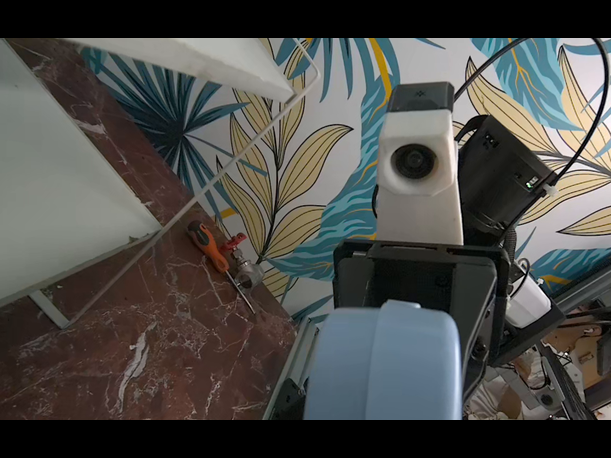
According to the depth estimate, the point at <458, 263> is 17.5 centimeters from the camera.
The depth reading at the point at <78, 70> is 72.3 centimeters.
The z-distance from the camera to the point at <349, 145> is 72.7 centimeters.
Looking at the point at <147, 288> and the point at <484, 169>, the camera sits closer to the point at <484, 169>.
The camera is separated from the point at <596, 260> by 68.0 centimeters.
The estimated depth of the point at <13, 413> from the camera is 31.7 centimeters.
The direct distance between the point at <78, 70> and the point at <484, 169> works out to 76.8 centimeters.
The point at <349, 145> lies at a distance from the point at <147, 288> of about 44.2 centimeters.
